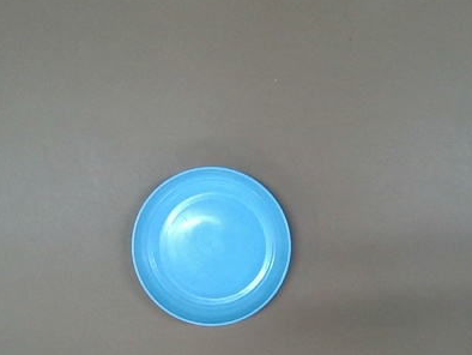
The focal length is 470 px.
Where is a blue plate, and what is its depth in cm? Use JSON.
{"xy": [211, 233], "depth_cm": 60.3}
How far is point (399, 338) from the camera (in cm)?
62.4
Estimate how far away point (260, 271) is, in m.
0.606
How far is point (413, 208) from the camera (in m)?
0.614
